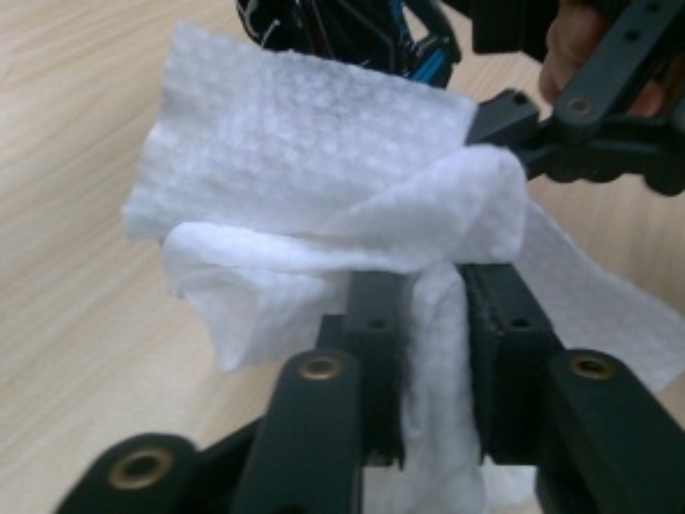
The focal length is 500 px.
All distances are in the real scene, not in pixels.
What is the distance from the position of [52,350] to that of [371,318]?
0.161 meters

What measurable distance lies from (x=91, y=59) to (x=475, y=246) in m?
0.265

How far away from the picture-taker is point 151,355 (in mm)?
201

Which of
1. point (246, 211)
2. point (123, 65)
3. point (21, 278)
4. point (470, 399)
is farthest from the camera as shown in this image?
point (123, 65)

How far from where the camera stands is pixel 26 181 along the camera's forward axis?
0.750 feet

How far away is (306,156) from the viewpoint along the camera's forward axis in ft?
0.327

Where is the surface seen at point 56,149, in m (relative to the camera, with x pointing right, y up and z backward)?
(-0.132, 0.050, -0.241)

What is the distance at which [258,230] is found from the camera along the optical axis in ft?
0.360

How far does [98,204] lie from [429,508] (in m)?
0.201

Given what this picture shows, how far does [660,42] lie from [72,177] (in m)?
0.232

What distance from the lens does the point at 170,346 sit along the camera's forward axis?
20.5 cm

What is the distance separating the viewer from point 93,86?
0.268m

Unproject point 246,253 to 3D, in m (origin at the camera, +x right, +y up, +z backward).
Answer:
(-0.020, 0.001, -0.107)

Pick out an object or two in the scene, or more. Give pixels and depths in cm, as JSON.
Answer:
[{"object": "white wipe", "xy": [352, 197], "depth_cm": 9.8}]

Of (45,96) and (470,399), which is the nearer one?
(470,399)

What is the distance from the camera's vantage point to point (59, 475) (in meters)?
0.172

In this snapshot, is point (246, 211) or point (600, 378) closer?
point (600, 378)

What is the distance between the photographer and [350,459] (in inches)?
2.09
